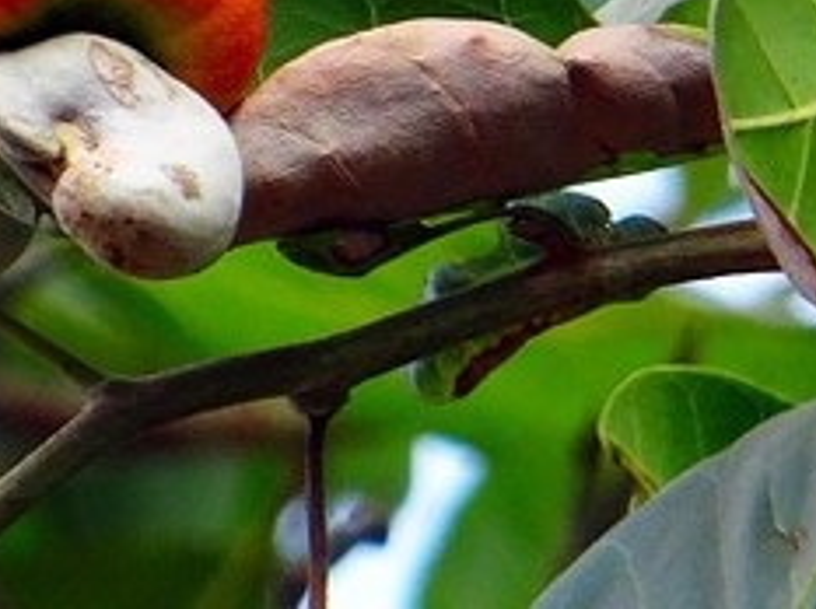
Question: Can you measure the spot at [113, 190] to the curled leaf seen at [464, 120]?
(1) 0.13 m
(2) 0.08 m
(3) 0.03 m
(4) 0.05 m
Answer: 2

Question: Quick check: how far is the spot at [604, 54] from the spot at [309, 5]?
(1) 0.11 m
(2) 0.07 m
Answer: 2

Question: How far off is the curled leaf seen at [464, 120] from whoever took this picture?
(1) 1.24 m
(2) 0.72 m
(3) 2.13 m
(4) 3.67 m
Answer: 2

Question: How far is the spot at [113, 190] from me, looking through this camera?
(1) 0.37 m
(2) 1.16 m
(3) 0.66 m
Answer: 3

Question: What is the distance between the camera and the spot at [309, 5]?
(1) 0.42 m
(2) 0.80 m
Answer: 2

